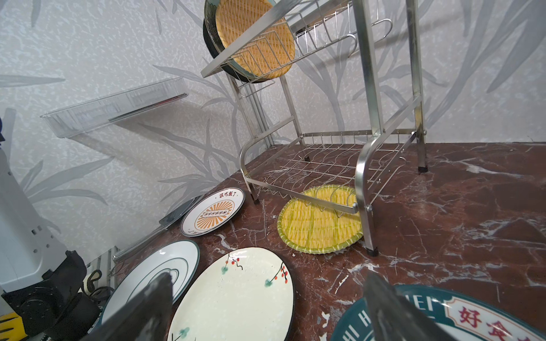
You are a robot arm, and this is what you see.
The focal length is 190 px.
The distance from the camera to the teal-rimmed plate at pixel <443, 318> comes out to 0.196 meters.
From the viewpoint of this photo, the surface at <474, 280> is 0.222 meters away.
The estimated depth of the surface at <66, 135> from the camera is 0.481 meters.
